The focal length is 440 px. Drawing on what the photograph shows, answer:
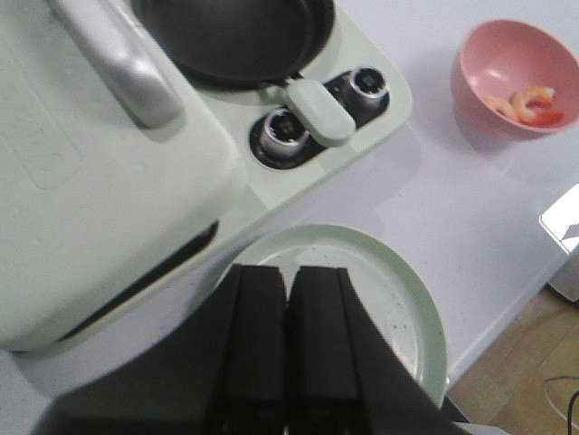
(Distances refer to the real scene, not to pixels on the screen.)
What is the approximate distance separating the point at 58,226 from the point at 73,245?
0.013 meters

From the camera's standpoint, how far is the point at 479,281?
389 millimetres

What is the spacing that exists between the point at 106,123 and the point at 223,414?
20.4 cm

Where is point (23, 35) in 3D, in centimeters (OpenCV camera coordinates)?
(-15.2, -9.2, 25.5)

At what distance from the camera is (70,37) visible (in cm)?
25.3

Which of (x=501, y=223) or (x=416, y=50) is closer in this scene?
(x=501, y=223)

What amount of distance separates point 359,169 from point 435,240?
9.4 centimetres

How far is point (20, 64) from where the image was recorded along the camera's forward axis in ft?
0.820

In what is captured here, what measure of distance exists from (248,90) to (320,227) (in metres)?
0.125

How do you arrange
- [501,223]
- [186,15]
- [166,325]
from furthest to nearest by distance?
[501,223] > [186,15] > [166,325]

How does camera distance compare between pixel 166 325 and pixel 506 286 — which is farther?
pixel 506 286

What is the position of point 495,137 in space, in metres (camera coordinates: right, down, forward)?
(0.212, -0.062, 0.461)

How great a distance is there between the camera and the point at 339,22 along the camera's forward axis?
1.336ft

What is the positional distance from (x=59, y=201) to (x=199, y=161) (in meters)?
0.074

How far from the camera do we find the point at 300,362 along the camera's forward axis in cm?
7.8

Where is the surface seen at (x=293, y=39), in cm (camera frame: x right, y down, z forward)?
(0.3, -13.8, 39.0)

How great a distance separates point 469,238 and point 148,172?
0.296 meters

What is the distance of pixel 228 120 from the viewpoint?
342mm

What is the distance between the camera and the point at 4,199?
230mm

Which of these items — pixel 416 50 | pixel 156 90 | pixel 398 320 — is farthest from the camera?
pixel 416 50

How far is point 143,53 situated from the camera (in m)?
0.217

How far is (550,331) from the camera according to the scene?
1.276m

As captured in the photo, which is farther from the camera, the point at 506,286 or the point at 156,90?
the point at 506,286
